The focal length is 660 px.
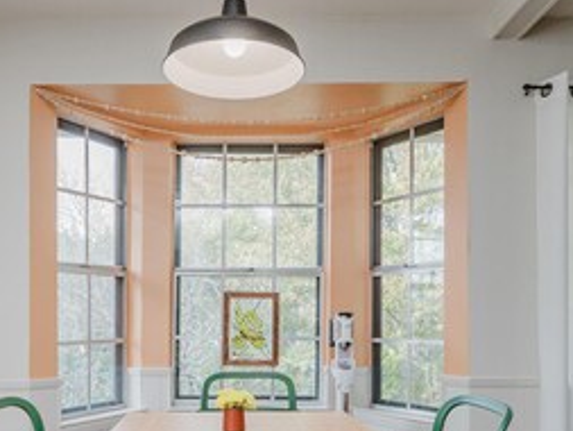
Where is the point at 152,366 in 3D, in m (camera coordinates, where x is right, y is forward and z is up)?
(-0.74, 3.49, -0.83)

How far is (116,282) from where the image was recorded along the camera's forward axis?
3.54 meters

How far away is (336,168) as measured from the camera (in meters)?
3.77

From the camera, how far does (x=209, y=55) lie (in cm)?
198

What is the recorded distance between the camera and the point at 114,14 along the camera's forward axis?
2992mm

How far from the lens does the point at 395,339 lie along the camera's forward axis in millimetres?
3478

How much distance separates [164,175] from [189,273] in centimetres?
55

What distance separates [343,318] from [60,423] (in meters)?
1.50

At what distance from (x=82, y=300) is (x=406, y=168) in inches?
71.7

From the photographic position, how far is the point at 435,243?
3325 mm

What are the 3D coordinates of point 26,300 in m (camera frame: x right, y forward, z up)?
(-1.17, 2.82, -0.38)

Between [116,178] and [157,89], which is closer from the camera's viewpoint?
[157,89]

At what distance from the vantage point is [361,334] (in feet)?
11.9

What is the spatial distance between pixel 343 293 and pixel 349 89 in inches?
44.2

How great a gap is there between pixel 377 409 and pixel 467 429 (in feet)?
2.20

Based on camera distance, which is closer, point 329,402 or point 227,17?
point 227,17

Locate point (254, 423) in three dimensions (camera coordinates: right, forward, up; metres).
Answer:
(-0.11, 2.17, -0.71)

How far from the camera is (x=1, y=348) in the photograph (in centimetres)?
279

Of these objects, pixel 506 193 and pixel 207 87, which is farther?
pixel 506 193

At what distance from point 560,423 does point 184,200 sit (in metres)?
2.18

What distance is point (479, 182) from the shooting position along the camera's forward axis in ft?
9.93

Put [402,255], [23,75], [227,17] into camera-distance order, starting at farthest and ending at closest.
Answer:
[402,255] → [23,75] → [227,17]

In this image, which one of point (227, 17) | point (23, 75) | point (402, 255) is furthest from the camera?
point (402, 255)
